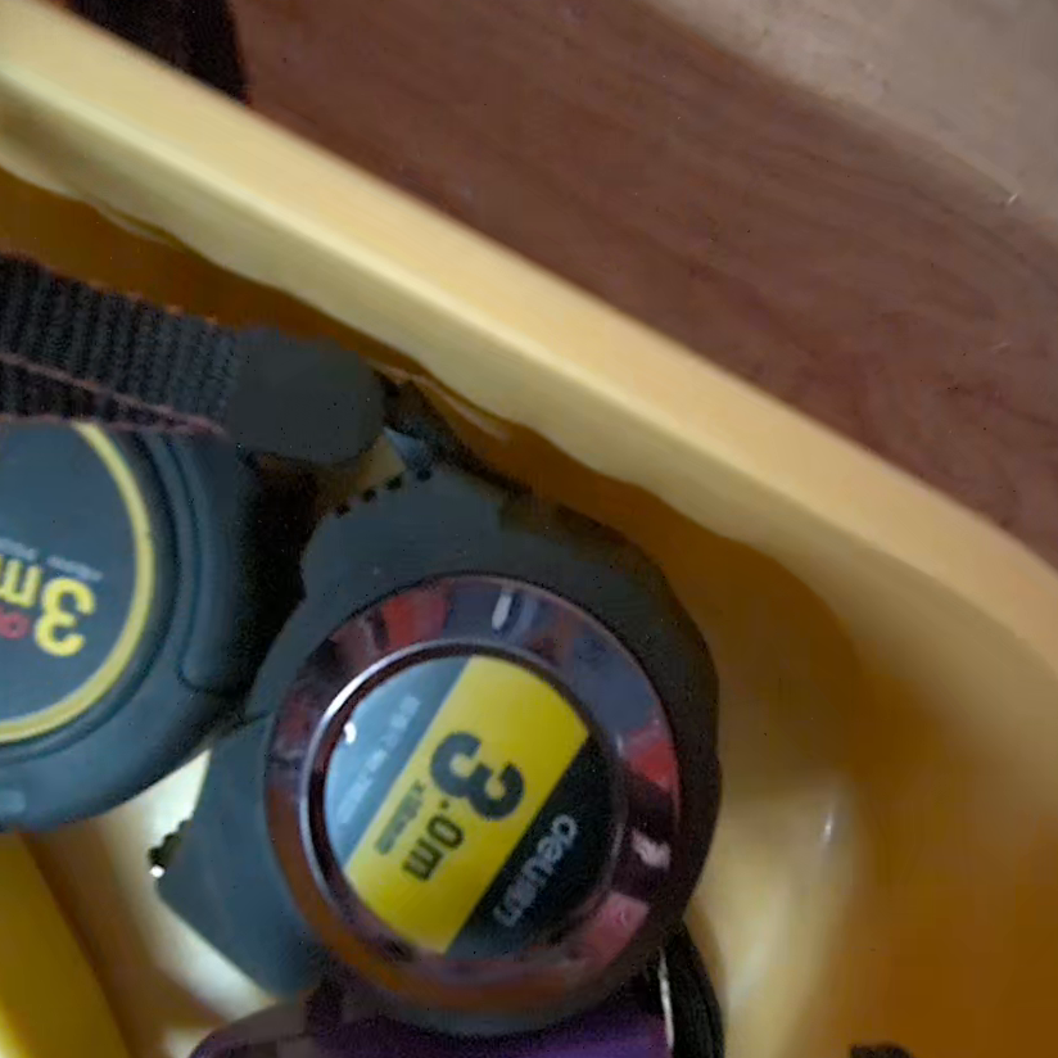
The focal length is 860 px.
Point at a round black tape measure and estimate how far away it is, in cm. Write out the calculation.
Position in the image: (446, 833)
Edge pixels: (369, 988), (595, 524)
Size in the image = sqrt((595 - 369)**2 + (988 - 524)**2) = 516 px
Real size ~ 5.8 cm
Depth = focal length * real size / size in the image = 860 * 5.8 / 516 = 9.7 cm
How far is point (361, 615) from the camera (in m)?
0.094
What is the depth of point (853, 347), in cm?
13.2
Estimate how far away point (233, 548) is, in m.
0.096
